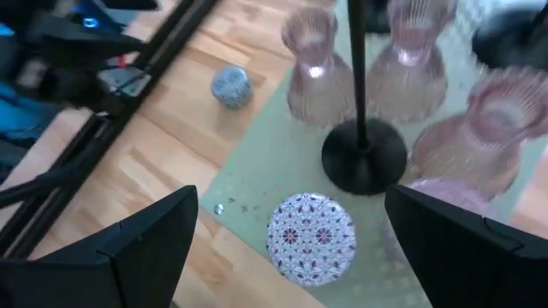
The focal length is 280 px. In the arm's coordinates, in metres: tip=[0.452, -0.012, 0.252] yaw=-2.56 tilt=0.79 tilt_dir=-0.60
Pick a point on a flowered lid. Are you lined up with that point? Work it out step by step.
Flowered lid: at (311, 240)
Going straight down, the gripper lands at: (334, 223)
Offset right in the image ≈ -0.015 m
Offset up in the image ≈ -0.010 m
Image right, in the arm's axes = (cos(yaw), sin(yaw)) = (cos(-2.56), sin(-2.56)) = (-0.836, -0.549)
Image up, in the arm's axes = (-sin(yaw), cos(yaw)) = (0.549, -0.836)
Move = offset right × image right + offset up × image up = -0.015 × (-0.836, -0.549) + (-0.010) × (0.549, -0.836) = (0.007, 0.017) m
New position = tip + move = (0.452, -0.012) + (0.007, 0.017) = (0.459, 0.005) m
Distance to move = √(0.007² + 0.017²) = 0.018 m
Lined up (within 0.02 m)? 0.018 < 0.02, so yes
